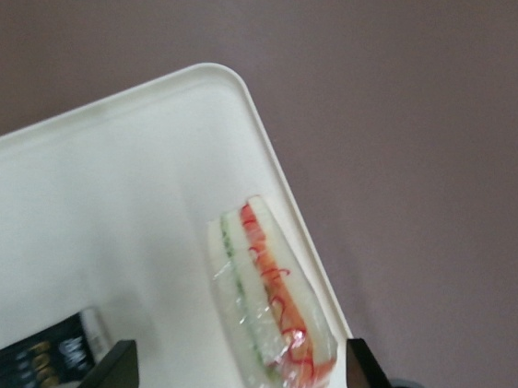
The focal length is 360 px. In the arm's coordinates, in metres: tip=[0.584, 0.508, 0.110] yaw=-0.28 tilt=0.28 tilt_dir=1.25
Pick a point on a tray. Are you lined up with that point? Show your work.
Tray: at (94, 201)
Going straight down, the gripper lands at: (253, 319)
Gap right in the picture ≈ -0.126 m
Gap up in the picture ≈ 0.090 m
Picture right, in the arm's axes = (cos(yaw), sin(yaw)) = (cos(-0.28), sin(-0.28)) = (0.961, -0.276)
Picture up, in the arm's axes = (-sin(yaw), cos(yaw)) = (0.276, 0.961)
Move = gap right × picture right + gap up × picture up = -0.126 × (0.961, -0.276) + 0.090 × (0.276, 0.961) = (-0.096, 0.121) m
New position = tip + move = (0.584, 0.508) + (-0.096, 0.121) = (0.488, 0.629) m
Length of the move = √((-0.096)² + 0.121²) = 0.154 m
Lined up (within 0.02 m)? 0.154 ≥ 0.02, so no
